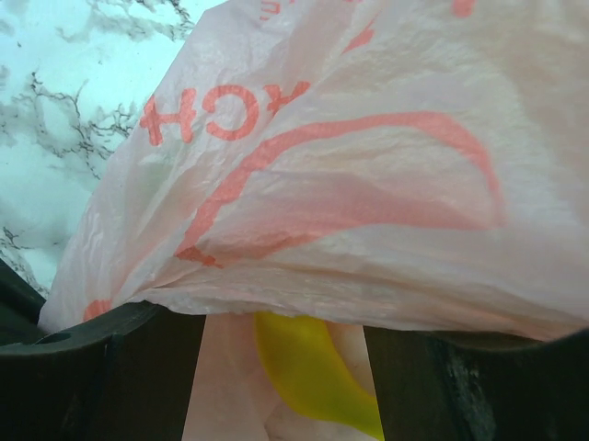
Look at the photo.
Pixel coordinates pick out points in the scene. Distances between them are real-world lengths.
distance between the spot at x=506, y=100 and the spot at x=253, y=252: 13.0 cm.
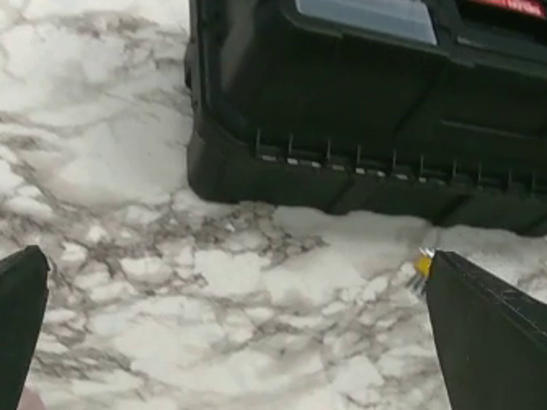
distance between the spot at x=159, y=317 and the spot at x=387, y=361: 19.2 cm.
